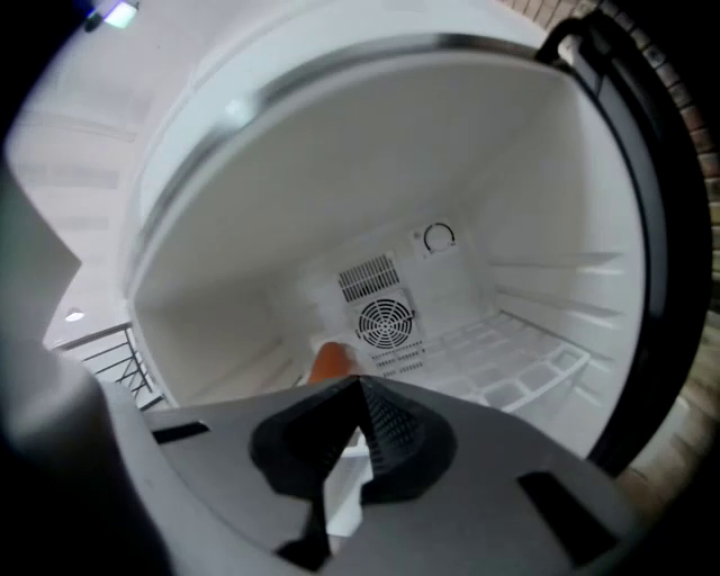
Estimate the camera's range to the spot at pixel (450,327). Tell me briefly.
Answer:
Roughly 234 mm.
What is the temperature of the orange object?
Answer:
The photo can't show how warm or cold the orange object is.
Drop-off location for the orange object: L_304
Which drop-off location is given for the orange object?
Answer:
The drop-off location given for the orange object is L_304.
I need to know: is the spot at pixel (442,348) nearer the camera than the round fan grille near (386,324) is?
Answer:
yep
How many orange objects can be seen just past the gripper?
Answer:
One
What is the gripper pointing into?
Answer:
It is pointing into an open, white-lined compartment that looks like the inside of a small fridge.
